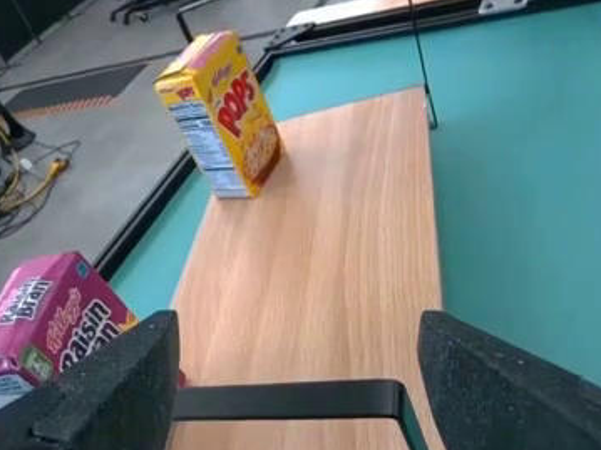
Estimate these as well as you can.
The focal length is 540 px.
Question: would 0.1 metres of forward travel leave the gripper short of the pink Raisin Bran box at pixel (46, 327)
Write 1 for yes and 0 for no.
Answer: 1

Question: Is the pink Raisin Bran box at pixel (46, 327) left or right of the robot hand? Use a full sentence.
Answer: Relative to my fingers, the pink Raisin Bran box at pixel (46, 327) is on my left.

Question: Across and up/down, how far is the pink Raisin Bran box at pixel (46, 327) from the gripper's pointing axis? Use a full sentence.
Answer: The sideways and vertical offset from the gripper's axis to the pink Raisin Bran box at pixel (46, 327) is 0.105 metres to the left and 0.067 metres down.

